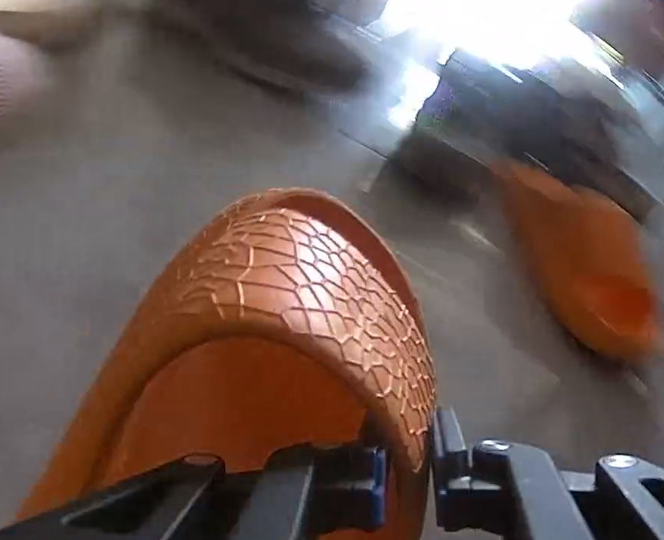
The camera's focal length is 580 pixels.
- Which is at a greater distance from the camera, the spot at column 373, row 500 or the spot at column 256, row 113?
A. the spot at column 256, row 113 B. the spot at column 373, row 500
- A. the spot at column 256, row 113
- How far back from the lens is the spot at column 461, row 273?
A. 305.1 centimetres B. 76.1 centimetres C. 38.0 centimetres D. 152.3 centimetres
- C. 38.0 centimetres
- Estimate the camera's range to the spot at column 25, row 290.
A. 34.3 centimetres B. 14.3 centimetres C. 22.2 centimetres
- C. 22.2 centimetres
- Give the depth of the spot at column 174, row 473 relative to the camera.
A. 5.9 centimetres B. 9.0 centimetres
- B. 9.0 centimetres
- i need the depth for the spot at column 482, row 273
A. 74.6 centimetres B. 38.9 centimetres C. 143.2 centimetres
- B. 38.9 centimetres
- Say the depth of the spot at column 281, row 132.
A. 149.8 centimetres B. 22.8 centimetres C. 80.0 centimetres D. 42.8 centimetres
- D. 42.8 centimetres
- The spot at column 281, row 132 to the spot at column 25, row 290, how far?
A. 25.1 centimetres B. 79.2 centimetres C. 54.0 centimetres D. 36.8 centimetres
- A. 25.1 centimetres
